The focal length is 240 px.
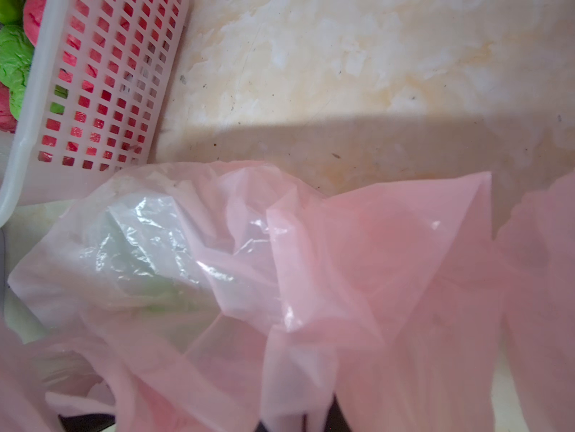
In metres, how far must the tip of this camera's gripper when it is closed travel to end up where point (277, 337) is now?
0.009

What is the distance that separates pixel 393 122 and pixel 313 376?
0.14m

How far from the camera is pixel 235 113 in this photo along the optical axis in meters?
0.21

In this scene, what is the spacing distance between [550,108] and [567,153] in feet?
0.08

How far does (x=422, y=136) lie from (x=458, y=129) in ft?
0.06

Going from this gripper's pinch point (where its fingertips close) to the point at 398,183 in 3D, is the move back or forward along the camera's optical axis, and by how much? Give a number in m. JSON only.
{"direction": "forward", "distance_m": 0.054}

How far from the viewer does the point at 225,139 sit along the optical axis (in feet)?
0.69

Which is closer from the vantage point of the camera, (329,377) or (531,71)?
(329,377)

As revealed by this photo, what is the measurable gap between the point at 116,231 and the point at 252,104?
0.451ft

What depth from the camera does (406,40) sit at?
0.16 metres

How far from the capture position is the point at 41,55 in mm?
140

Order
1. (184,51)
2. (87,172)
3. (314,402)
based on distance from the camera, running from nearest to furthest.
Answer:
(314,402), (87,172), (184,51)

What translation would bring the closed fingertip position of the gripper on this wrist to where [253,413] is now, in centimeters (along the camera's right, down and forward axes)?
(-2.1, 5.4, 4.2)

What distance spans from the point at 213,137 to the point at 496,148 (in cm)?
20.3

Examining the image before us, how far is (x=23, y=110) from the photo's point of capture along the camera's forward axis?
14.3 centimetres

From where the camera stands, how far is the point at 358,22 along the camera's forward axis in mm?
171

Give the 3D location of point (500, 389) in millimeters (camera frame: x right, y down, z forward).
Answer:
(112, 85, 126)

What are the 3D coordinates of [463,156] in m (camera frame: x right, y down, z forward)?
(0.103, -0.032, 0.140)

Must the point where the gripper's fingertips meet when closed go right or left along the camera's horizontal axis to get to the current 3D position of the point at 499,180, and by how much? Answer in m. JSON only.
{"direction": "right", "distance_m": 0.116}

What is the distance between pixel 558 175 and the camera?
12.2 centimetres

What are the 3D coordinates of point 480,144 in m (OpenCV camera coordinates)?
(0.111, -0.038, 0.137)

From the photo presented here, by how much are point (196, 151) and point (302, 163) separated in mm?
107

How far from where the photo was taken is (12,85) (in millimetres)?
237

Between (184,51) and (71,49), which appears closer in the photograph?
(71,49)

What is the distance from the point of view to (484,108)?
0.450ft

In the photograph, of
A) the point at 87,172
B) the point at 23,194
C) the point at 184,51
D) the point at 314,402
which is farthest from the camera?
the point at 184,51

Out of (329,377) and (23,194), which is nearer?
(329,377)
